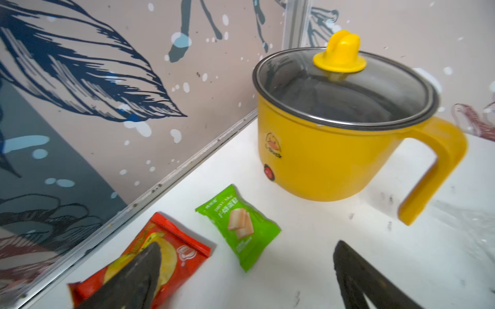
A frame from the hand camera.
Horizontally, the red-orange foil snack packet located at <187, 240> is offset from the gripper to the left.
The left-right offset of the green wafer packet located at <238, 227> with respect to the end effector is 0.3 in left.
Along the gripper's pointing direction, the red-orange foil snack packet located at <187, 240> lies ahead of the fingertips by 2.5 in.
From where the picture was taken, the green wafer packet located at <238, 227> is about 7.3 in away.
